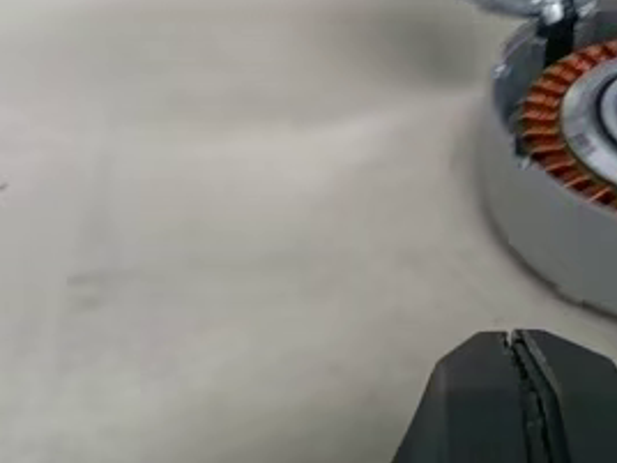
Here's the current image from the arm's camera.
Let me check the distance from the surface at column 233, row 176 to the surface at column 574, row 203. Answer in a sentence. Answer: Measured point to point, the surface at column 233, row 176 and the surface at column 574, row 203 are 8.4 centimeters apart.
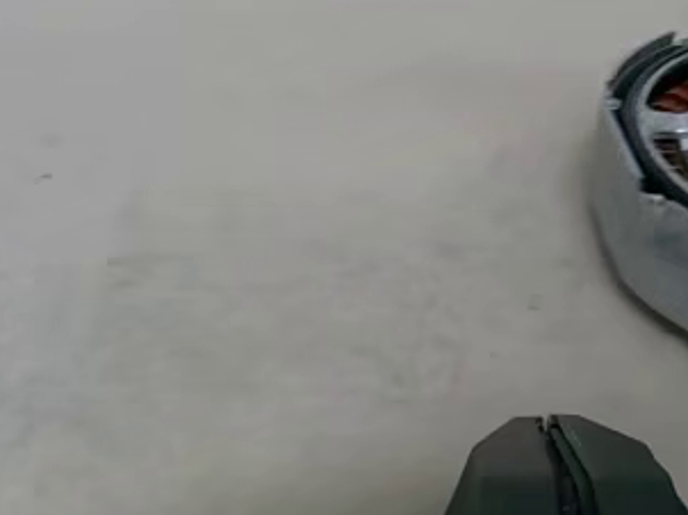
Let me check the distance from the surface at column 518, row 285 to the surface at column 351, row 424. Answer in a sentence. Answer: Measured point to point, the surface at column 518, row 285 and the surface at column 351, row 424 are 4.8 centimeters apart.
